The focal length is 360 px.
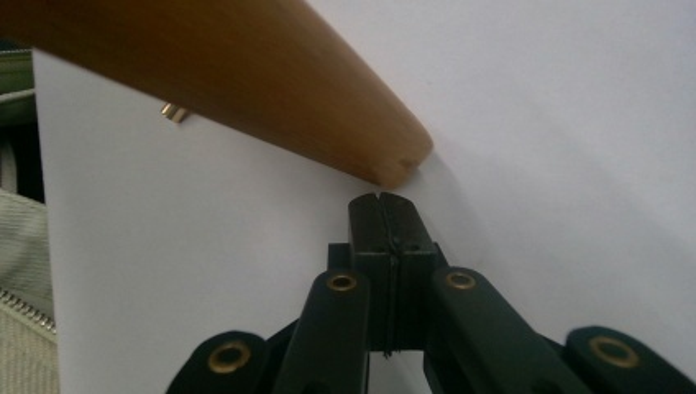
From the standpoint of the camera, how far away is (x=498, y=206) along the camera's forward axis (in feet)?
0.383

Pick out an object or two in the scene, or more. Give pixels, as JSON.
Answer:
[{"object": "small brass peg", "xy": [173, 112]}]

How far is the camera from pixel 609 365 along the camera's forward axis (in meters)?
0.049

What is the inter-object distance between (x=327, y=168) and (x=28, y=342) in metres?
0.134

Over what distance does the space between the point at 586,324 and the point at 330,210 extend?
83 mm

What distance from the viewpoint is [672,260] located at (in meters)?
0.104

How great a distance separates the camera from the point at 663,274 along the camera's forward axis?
0.102 metres

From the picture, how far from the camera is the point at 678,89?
12.6 cm

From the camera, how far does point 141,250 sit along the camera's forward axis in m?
0.125

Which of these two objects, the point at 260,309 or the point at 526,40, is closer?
the point at 260,309

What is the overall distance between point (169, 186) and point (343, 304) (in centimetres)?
10.1

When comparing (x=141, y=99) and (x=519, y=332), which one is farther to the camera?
(x=141, y=99)

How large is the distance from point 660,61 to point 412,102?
92 mm

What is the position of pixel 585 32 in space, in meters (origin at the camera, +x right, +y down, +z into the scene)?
(0.095, -0.066, 0.142)

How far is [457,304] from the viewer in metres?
0.061

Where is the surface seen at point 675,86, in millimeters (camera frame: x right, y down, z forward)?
(117, -39, 126)

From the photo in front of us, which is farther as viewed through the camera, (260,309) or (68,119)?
(68,119)

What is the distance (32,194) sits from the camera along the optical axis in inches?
7.28
